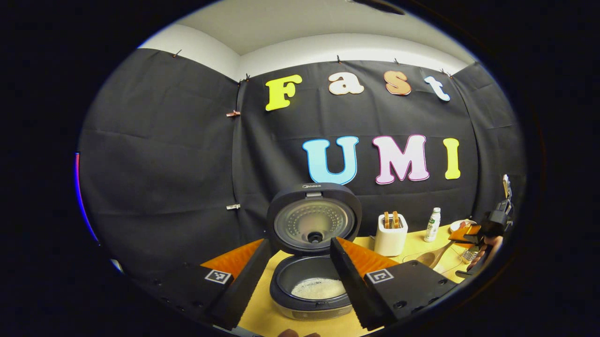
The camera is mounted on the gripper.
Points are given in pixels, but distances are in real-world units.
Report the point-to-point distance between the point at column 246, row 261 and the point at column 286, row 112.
101.3cm
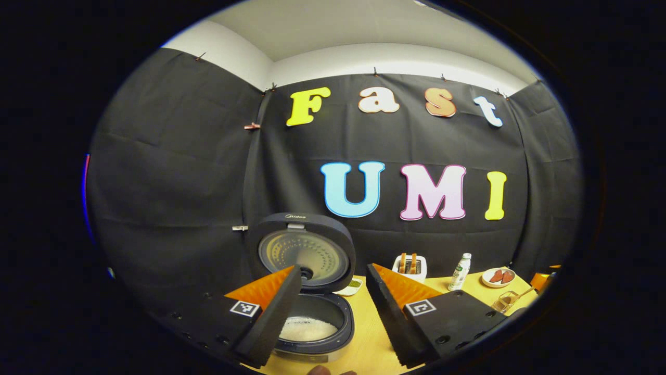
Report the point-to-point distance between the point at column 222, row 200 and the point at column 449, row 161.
129.3cm
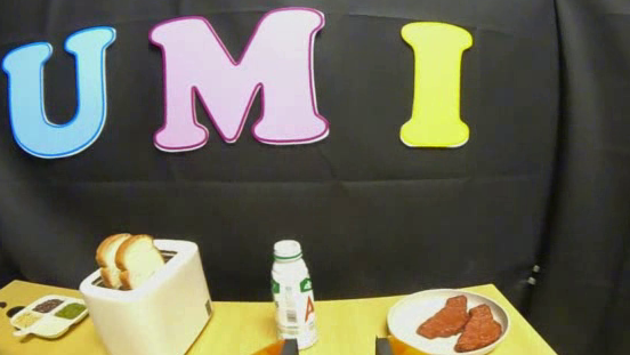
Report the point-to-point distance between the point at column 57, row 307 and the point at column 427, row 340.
73.0cm
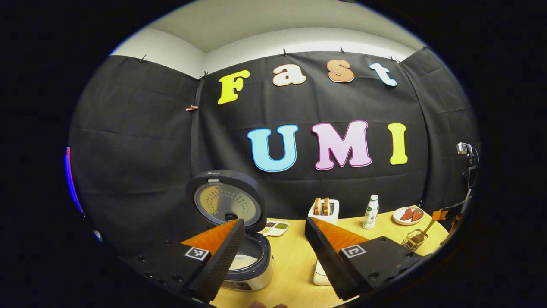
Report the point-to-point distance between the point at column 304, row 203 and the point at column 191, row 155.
96.3cm
